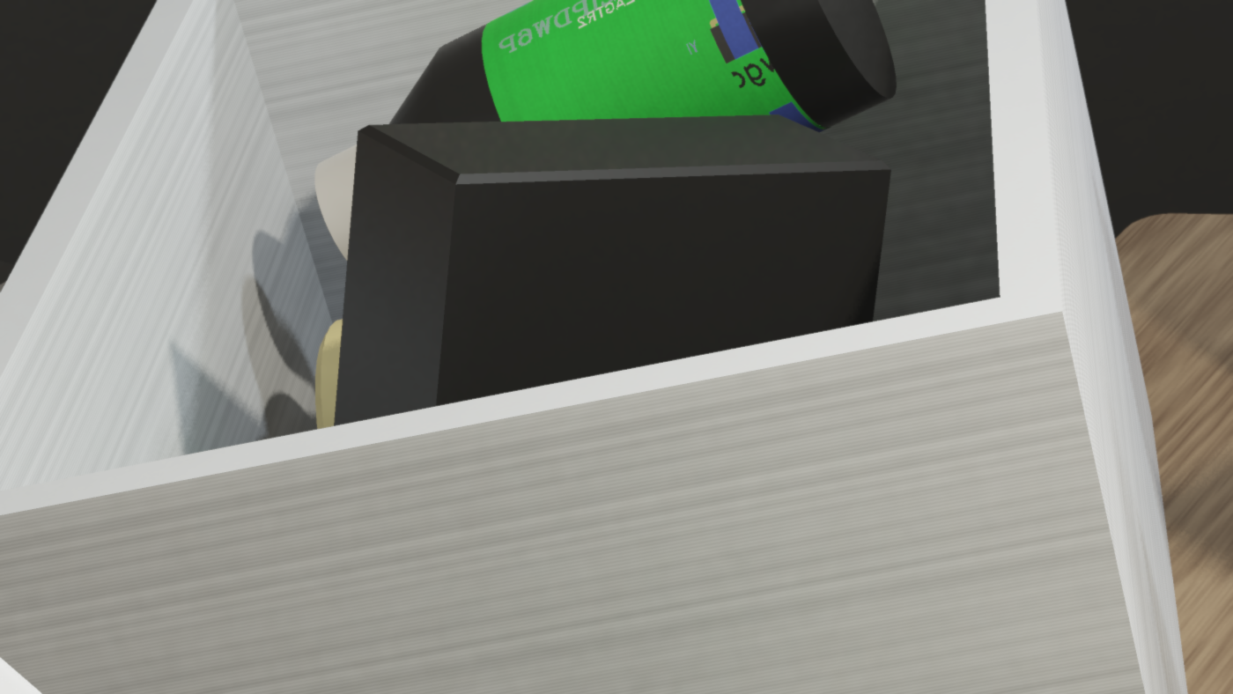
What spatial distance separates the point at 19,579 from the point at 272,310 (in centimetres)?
25.0

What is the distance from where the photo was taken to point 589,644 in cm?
61.5

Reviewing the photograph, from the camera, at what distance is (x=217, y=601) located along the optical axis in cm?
61.7

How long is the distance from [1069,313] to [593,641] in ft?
0.311

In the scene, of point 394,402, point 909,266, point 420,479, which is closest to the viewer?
point 420,479

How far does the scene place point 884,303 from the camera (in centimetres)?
90.3

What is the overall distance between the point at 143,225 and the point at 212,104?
0.078 meters

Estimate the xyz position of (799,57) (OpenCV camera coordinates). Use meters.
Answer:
(0.038, -0.060, 0.775)

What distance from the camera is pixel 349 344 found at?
711 millimetres

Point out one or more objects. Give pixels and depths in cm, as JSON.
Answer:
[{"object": "block", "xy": [593, 250], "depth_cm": 68.8}]

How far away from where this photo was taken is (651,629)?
0.613 meters

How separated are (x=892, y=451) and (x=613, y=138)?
0.136m

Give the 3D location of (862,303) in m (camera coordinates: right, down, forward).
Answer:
(0.048, -0.008, 0.722)

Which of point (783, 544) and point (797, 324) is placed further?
point (797, 324)

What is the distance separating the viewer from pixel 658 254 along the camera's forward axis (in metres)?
0.695

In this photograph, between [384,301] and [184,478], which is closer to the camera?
[184,478]

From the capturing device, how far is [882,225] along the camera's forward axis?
0.719 metres

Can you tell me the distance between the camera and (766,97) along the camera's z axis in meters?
0.780
